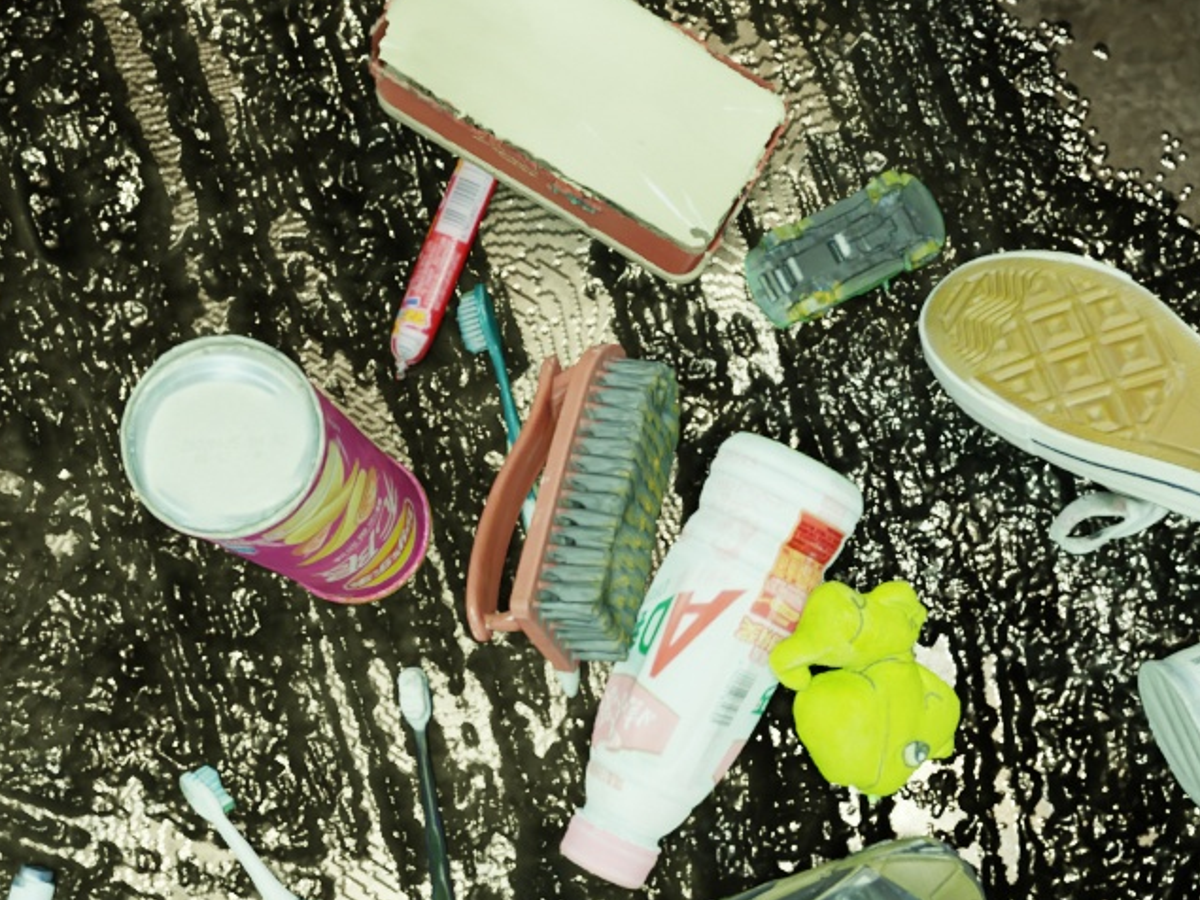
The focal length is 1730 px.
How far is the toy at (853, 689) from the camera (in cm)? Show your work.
Edge pixels: (823, 583), (901, 787)
Physical span across the line of sight ≈ 9.4 cm
Span in the image = √((901 - 823)² + (787 - 583)²) = 218 px
Depth = focal length · physical span / span in the image = 1730 · 9.4 / 218 = 74.6 cm
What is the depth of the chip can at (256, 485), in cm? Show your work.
Edge pixels: (150, 367), (389, 595)
Physical span across the line of sight ≈ 12.9 cm
Span in the image = √((389 - 150)² + (595 - 367)²) = 330 px
Depth = focal length · physical span / span in the image = 1730 · 12.9 / 330 = 67.6 cm
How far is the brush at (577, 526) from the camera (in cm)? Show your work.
Edge pixels: (647, 360), (556, 666)
Physical span across the line of sight ≈ 13.7 cm
Span in the image = √((647 - 556)² + (666 - 360)²) = 319 px
Depth = focal length · physical span / span in the image = 1730 · 13.7 / 319 = 74.3 cm
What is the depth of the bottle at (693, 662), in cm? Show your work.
Edge pixels: (802, 453), (593, 874)
Physical span across the line of sight ≈ 20.3 cm
Span in the image = √((802 - 593)² + (874 - 453)²) = 470 px
Depth = focal length · physical span / span in the image = 1730 · 20.3 / 470 = 74.7 cm
